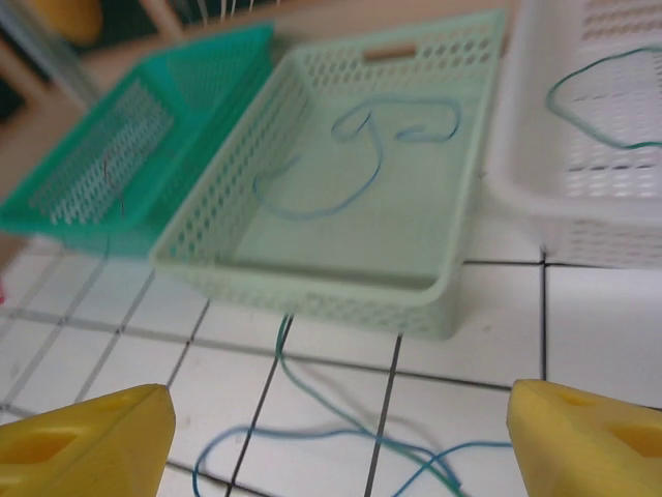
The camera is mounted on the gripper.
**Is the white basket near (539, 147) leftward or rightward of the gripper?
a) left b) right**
b)

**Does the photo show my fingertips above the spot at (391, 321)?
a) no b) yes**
a)

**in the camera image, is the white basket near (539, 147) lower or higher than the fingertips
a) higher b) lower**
a)

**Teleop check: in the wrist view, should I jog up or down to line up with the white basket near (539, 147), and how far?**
up: 0.2 cm

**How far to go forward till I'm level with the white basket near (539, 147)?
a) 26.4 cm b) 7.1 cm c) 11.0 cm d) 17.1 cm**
a)

